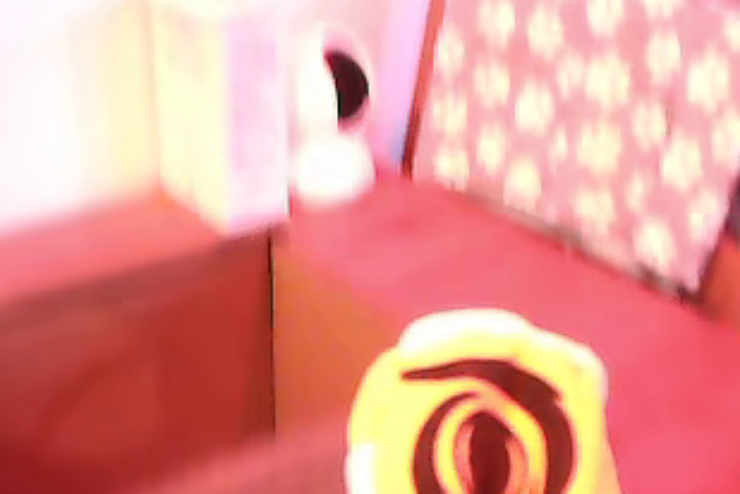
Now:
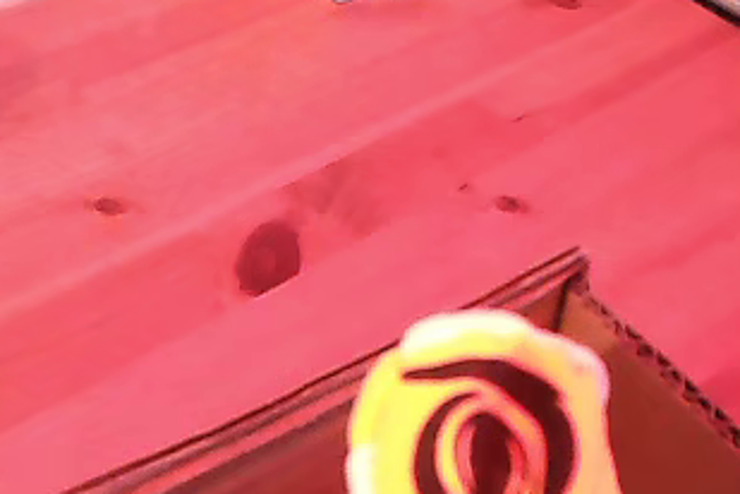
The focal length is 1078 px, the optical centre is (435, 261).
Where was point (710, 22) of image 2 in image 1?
[520, 239]
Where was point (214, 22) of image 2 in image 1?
[127, 247]
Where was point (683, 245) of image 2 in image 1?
hidden
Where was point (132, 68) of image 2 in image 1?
[59, 276]
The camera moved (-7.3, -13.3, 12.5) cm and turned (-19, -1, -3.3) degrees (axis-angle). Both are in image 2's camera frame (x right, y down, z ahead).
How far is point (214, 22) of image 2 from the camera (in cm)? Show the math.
Match in image 1: (127, 247)
Lens distortion: small
Corrected for the turn = (127, 247) rotated by (19, 1, 3.3) degrees = (140, -144)
Disparity in y = -144 - 22 = -166 px
Pixels from centre = -144 - 261 = -405 px
Depth = (focal length × move down - pixels from centre × move ahead) / disparity = (1078 × (-13.3) - (-405) × 12.5) / (-166) = (-14337.4 - (-5062.5)) / (-166) = -9274.9 / (-166) = 55.9 cm
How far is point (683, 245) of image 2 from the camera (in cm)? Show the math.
Match in image 1: hidden, so can't triangulate
Depth by eye ≈ 47.6 cm
